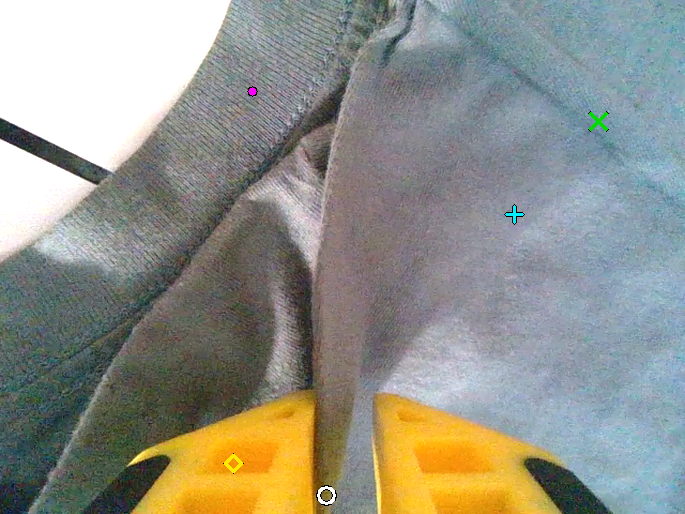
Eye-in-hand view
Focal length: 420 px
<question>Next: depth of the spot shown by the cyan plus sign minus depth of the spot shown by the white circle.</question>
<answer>It's 24 mm farther away.</answer>
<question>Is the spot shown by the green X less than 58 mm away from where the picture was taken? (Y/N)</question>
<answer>N</answer>
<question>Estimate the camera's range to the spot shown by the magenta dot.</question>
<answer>Close to 97 mm.</answer>
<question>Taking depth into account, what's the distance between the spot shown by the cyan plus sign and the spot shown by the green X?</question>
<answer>About 33 mm apart.</answer>
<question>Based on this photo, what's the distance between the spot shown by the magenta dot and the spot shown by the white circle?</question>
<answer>About 88 mm apart.</answer>
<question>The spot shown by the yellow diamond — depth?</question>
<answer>About 72 mm from the camera.</answer>
